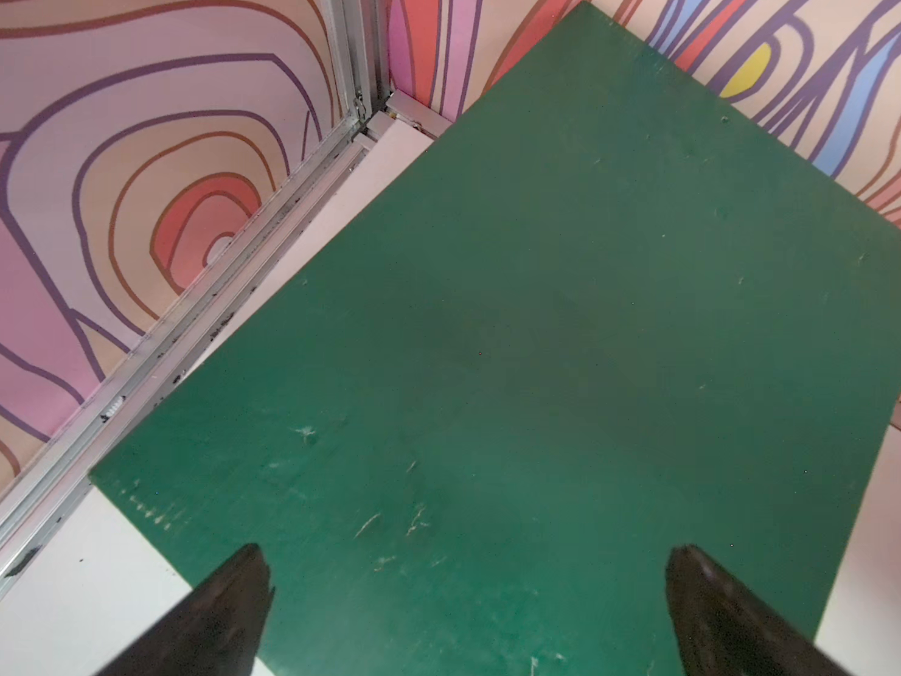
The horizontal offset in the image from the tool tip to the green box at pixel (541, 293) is 3.6 cm to the right.
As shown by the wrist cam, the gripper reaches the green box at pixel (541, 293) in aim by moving up.
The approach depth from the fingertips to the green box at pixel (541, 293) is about 11.5 cm.
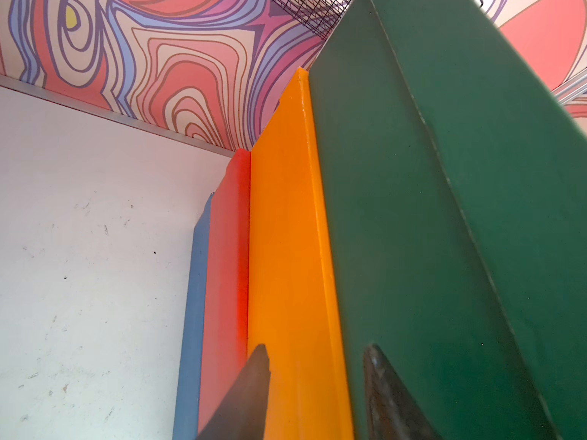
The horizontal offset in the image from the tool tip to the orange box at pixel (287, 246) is 2.1 cm to the left.
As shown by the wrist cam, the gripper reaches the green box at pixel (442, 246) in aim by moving up.
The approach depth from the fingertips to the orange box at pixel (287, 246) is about 10.5 cm.
